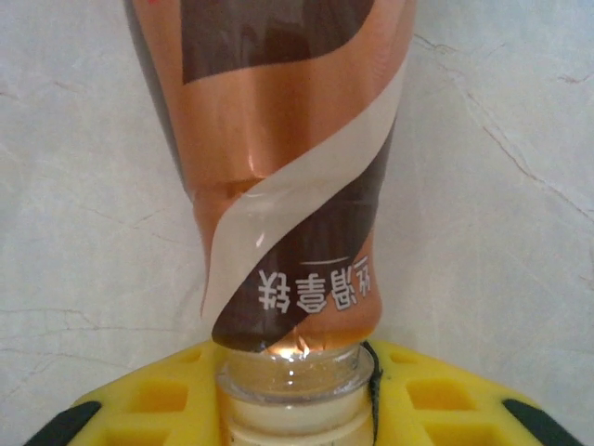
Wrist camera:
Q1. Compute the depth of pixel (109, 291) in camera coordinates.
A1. 3.9 in

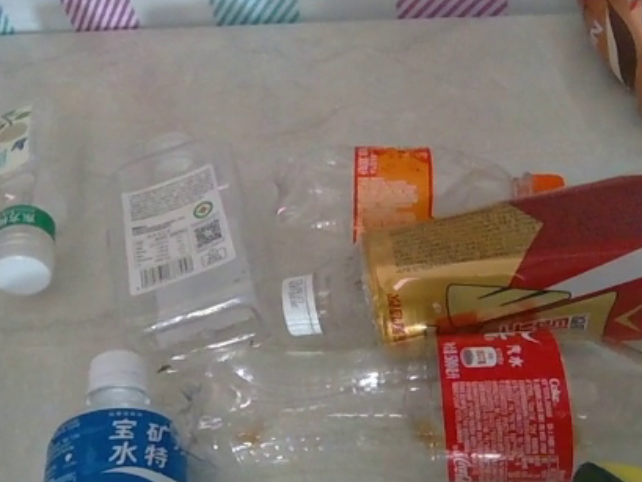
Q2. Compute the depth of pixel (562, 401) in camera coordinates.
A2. 9.3 in

